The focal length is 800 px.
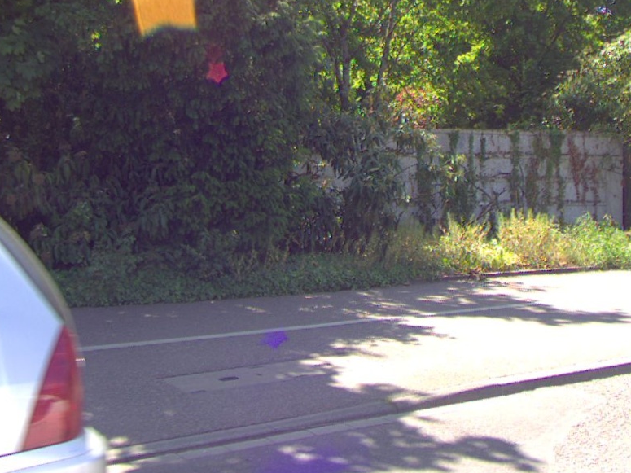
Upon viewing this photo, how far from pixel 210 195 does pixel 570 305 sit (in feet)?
15.0

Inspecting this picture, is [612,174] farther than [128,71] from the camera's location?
Yes

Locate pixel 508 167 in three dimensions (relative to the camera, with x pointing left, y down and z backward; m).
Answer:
(-4.74, -1.68, -20.34)

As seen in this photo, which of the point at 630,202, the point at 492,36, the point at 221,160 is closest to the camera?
the point at 221,160

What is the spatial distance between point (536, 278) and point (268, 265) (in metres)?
3.66

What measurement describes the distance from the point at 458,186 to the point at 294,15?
10806mm

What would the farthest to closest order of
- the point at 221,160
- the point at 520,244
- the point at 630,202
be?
the point at 630,202 > the point at 520,244 > the point at 221,160

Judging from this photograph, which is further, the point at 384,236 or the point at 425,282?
the point at 384,236

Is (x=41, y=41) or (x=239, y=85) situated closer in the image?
(x=41, y=41)

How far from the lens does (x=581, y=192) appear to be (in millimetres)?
21248

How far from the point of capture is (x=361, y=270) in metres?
10.9

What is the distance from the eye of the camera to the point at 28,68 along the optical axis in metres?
8.86

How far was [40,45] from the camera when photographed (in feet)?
29.6

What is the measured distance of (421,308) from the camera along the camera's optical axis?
8347 millimetres

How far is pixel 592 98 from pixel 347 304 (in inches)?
668

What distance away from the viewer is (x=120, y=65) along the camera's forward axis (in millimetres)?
9151

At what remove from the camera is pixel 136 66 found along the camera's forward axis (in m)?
9.18

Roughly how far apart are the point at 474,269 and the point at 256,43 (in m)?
4.53

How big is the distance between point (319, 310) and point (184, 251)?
17.5ft

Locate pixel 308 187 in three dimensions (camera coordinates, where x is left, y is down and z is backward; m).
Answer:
(0.11, -0.68, -11.56)

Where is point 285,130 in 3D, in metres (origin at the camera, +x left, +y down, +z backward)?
(0.44, -1.41, -11.07)

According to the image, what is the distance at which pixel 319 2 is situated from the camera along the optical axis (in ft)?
32.4

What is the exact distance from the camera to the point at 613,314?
847 centimetres
